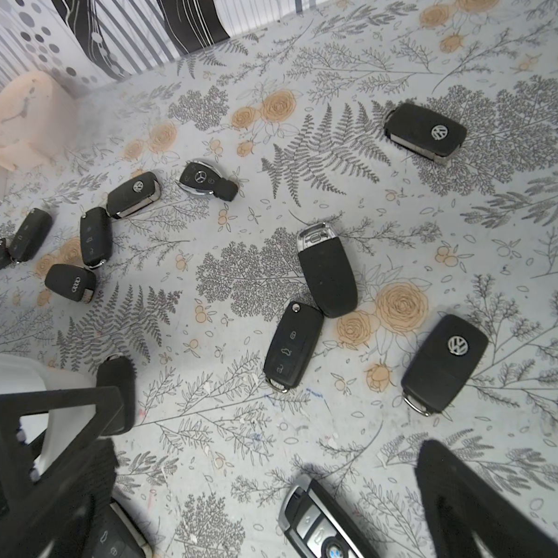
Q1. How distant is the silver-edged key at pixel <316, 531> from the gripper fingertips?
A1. 167 mm

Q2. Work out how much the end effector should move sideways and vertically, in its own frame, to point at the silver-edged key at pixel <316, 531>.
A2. 34 mm to the right and 153 mm down

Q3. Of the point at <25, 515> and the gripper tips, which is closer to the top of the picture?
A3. the gripper tips

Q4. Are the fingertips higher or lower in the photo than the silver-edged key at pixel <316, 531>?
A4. higher

